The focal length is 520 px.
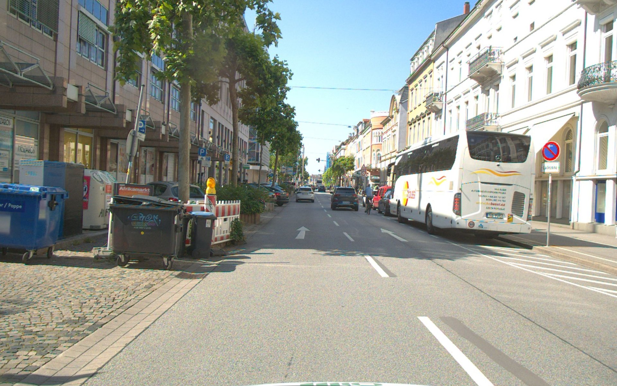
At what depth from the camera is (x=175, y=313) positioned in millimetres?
6402

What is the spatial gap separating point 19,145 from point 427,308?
61.8ft

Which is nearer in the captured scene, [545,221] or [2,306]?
[2,306]

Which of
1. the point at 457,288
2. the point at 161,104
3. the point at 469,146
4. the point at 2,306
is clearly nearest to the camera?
the point at 2,306

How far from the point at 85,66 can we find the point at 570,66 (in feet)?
77.3

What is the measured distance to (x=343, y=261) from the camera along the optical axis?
10853 mm

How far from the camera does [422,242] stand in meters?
15.4

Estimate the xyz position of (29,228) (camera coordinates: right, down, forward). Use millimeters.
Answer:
(-4923, 642, 9003)

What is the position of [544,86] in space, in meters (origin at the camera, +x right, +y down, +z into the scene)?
(12.54, -5.35, 28.13)

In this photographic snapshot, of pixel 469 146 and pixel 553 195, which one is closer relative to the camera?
pixel 469 146

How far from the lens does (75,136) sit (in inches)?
1034

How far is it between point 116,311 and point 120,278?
2.06 m

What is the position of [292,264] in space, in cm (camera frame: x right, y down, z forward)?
(-41, 140, 1021)

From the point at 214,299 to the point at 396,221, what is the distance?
1914 cm

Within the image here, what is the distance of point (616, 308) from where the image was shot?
23.8 feet

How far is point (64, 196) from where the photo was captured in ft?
32.2

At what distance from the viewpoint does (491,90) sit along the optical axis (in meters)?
35.7

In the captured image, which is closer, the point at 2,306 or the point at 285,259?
the point at 2,306

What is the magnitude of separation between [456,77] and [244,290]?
134 feet

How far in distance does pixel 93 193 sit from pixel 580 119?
832 inches

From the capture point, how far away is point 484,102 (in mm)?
37413

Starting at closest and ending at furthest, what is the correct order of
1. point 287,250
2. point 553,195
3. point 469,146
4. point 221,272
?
point 221,272 < point 287,250 < point 469,146 < point 553,195

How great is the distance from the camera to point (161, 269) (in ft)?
30.6
